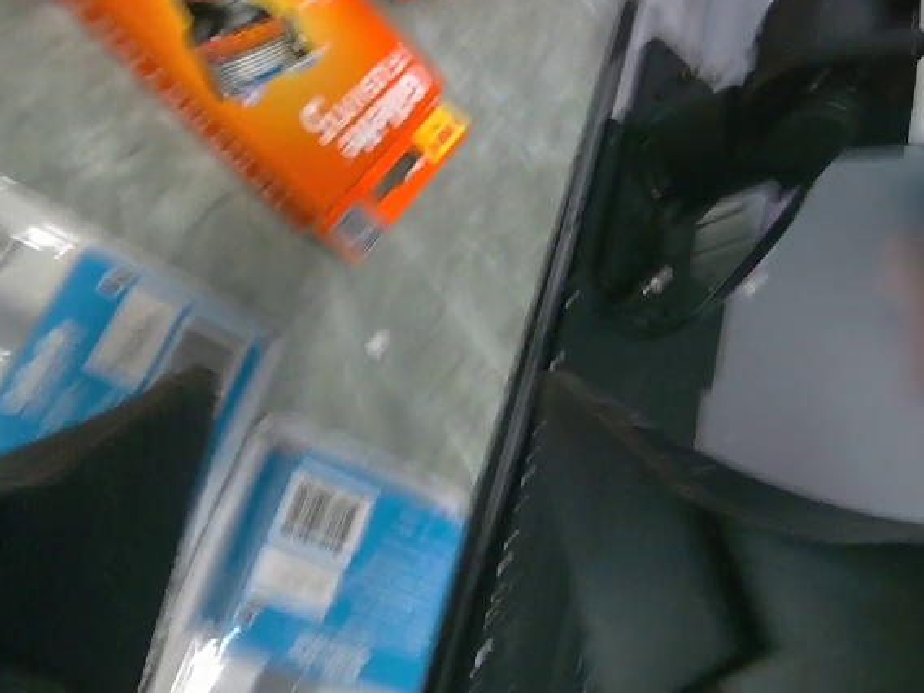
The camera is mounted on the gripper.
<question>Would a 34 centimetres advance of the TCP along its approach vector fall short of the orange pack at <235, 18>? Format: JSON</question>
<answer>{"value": false}</answer>
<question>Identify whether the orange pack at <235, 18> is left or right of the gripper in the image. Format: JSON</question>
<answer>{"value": "left"}</answer>
